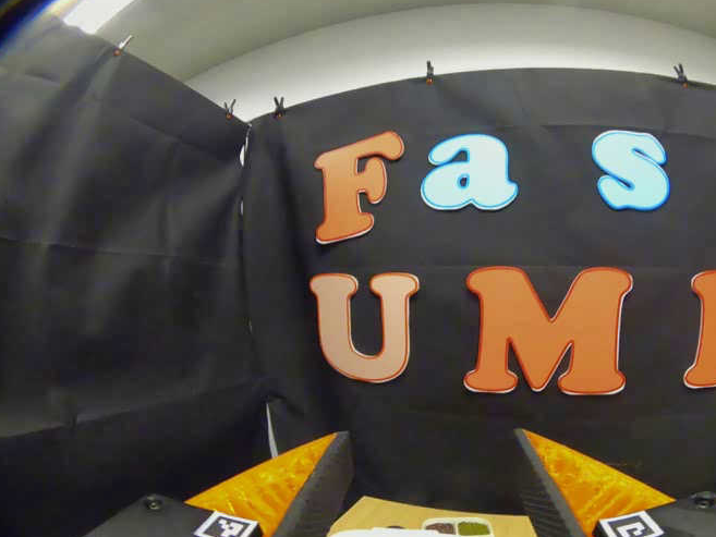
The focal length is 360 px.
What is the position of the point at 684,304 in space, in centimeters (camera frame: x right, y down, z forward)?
(64.0, 6.6, 46.1)

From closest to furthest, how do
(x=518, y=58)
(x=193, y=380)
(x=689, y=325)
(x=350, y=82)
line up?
(x=689, y=325) < (x=193, y=380) < (x=518, y=58) < (x=350, y=82)

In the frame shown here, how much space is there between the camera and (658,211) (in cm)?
53.2

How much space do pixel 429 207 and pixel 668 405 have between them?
2.515 ft

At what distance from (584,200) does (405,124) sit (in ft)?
1.87

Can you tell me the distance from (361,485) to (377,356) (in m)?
0.48

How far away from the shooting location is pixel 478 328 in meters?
0.72

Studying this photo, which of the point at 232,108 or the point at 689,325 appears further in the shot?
the point at 232,108

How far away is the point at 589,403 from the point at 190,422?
3.167ft

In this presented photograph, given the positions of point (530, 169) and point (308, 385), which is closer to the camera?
point (530, 169)

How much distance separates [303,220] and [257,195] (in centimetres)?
24.7

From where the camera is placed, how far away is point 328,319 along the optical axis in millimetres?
975

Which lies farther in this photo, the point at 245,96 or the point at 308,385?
the point at 245,96

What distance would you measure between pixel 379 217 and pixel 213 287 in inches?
21.42

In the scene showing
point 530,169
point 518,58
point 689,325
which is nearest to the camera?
point 689,325

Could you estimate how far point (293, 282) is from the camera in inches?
43.00

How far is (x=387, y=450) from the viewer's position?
0.82 meters

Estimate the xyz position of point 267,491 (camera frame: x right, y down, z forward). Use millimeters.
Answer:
(-32, 76, 85)

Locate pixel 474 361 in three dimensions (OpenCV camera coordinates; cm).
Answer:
(25.6, 23.5, 71.9)

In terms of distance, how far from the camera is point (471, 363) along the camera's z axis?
722mm

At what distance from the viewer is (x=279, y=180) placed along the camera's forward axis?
3.826 feet

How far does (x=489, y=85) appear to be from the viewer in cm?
82.9

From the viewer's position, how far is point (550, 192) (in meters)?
0.68
